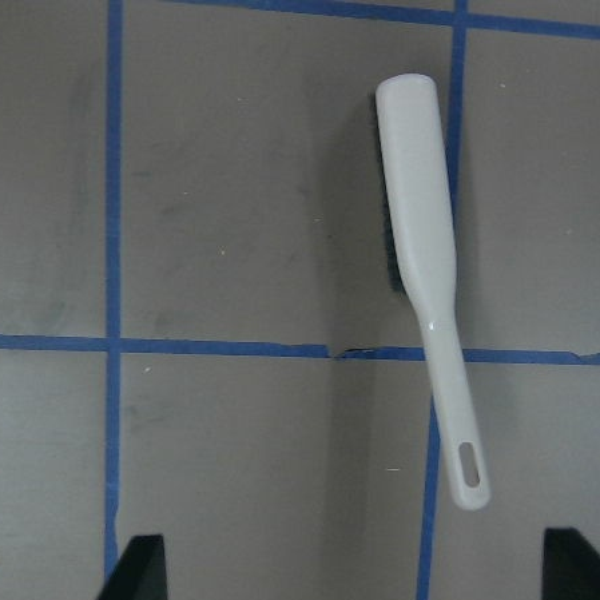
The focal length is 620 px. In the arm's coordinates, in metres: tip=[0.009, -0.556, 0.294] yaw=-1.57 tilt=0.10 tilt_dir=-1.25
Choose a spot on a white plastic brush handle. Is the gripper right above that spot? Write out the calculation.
White plastic brush handle: pixel (406, 103)
Where the gripper would land: (284, 376)
Gap right in the image ≈ 0.077 m
Gap up in the image ≈ 0.180 m
Image right, in the arm's axes = (cos(yaw), sin(yaw)) = (cos(-1.57), sin(-1.57)) = (0.001, -1.000)
Image up, in the arm's axes = (-sin(yaw), cos(yaw)) = (1.000, 0.001)
Move = gap right * image right + gap up * image up = 0.077 * (0.001, -1.000) + 0.180 * (1.000, 0.001) = (0.180, -0.077) m
Target = tip + move = (0.009, -0.556) + (0.180, -0.077) = (0.189, -0.633) m
Length of the move = sqrt(0.180^2 + (-0.077)^2) = 0.196 m
Lined up (within 0.02 m)? 0.196 >= 0.02, so no
